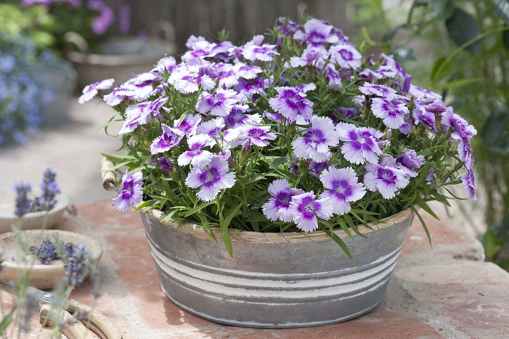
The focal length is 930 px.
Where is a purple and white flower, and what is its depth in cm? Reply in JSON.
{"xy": [210, 178], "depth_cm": 96.5}
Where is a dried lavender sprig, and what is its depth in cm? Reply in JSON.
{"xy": [48, 191], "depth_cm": 101.3}
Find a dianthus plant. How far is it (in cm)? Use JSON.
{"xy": [285, 134], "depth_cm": 99.7}
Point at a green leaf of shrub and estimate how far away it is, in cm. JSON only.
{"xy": [463, 29], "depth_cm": 136.6}
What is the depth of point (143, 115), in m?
1.03
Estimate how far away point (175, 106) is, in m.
1.09
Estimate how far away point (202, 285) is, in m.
1.06
